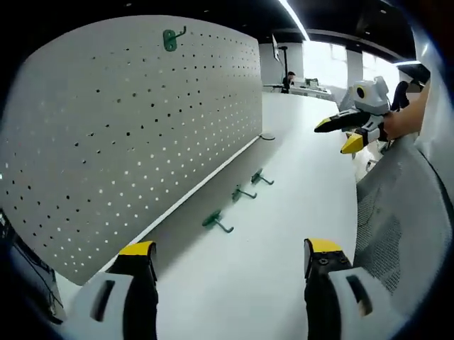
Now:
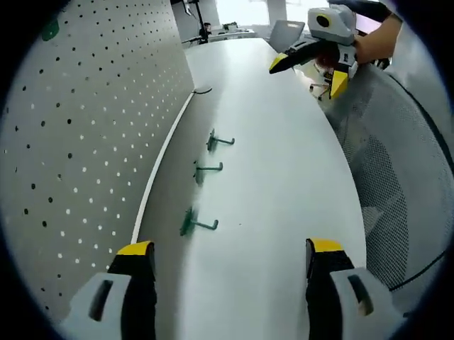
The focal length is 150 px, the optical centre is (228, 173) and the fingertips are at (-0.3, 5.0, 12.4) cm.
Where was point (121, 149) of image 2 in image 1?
[182, 157]
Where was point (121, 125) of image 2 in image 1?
[190, 141]
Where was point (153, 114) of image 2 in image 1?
[216, 143]
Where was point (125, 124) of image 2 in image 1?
[193, 142]
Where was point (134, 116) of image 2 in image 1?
[201, 139]
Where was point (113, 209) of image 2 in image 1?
[156, 192]
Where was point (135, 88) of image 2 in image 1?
[210, 117]
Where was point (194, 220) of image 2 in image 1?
[218, 220]
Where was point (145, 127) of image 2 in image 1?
[206, 150]
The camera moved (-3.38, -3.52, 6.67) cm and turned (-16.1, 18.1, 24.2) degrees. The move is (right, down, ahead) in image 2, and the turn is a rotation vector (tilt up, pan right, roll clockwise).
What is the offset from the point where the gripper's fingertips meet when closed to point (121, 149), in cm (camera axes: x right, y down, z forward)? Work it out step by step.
Match in image 1: (182, 157)
Lens distortion: too large to triangulate
Depth ≈ 17.1 cm
Right of the camera ≈ -15.1 cm
Down from the camera ≈ -3.3 cm
From the fingertips = (right, down, depth) − fingertips = (-15.1, -3.3, 17.1) − (-0.3, 5.0, 12.4) = (-14.8, -8.3, 4.7) cm
Would the fingertips close on that exact spot? no
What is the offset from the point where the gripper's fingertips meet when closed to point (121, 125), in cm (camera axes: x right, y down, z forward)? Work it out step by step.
Match in image 1: (190, 141)
Lens distortion: too large to triangulate
Depth ≈ 16.5 cm
Right of the camera ≈ -15.2 cm
Down from the camera ≈ -6.8 cm
From the fingertips = (right, down, depth) − fingertips = (-15.2, -6.8, 16.5) − (-0.3, 5.0, 12.4) = (-14.9, -11.8, 4.1) cm
Would the fingertips close on that exact spot? no
